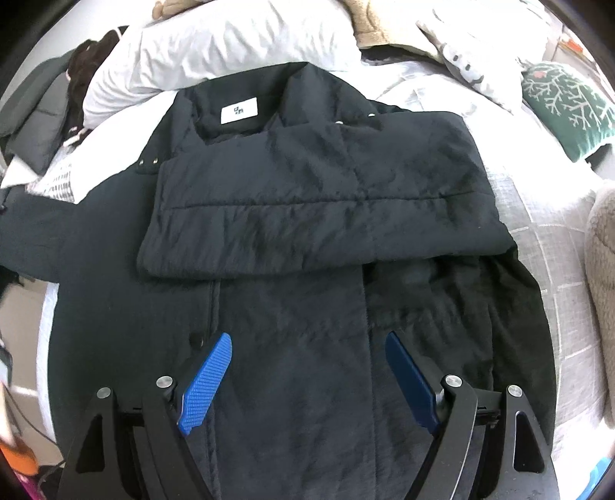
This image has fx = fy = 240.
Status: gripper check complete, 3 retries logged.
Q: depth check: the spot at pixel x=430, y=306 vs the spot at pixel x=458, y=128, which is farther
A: The spot at pixel x=458, y=128
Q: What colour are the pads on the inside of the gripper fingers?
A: The pads on the gripper fingers are blue.
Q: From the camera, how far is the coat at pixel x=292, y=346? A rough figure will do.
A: 162 mm
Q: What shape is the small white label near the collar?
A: Roughly rectangular
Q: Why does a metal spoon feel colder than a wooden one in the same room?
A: Metal conducts heat away from your hand faster than wood does, so it feels colder.
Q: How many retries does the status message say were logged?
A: The status message says 3 retries were logged.
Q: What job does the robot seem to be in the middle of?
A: It seems to be folding or laying out a piece of clothing on a bed.
